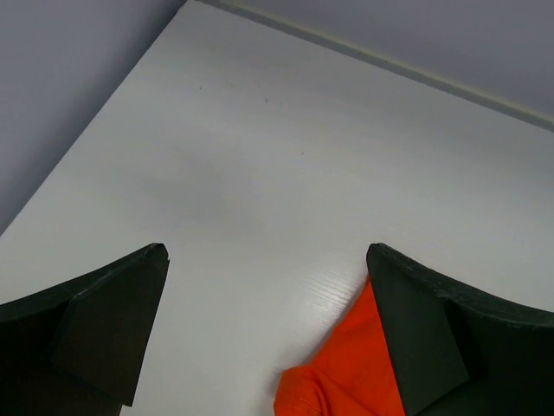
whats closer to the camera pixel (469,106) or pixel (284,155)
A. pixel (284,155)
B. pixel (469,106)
A
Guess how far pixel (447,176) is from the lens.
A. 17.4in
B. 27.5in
A
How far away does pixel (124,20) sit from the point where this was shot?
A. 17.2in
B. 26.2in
A
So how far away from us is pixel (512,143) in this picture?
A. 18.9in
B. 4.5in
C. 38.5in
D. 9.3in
A
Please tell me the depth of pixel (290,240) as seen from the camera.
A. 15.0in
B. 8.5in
A
